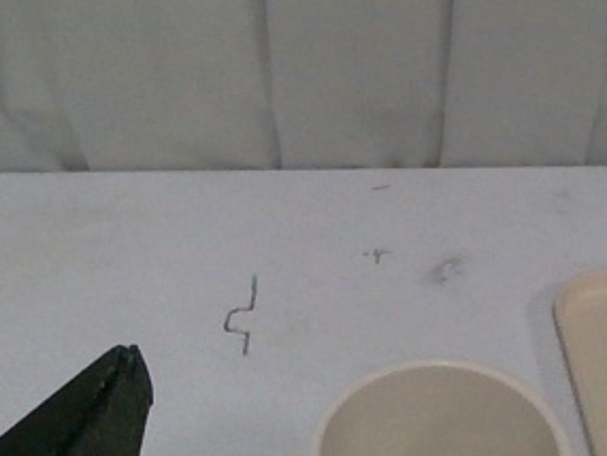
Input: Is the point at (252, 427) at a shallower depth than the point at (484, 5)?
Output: yes
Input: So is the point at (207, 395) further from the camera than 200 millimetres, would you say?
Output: yes
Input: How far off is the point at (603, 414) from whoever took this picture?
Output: 425 millimetres
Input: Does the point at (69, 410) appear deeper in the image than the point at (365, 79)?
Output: no
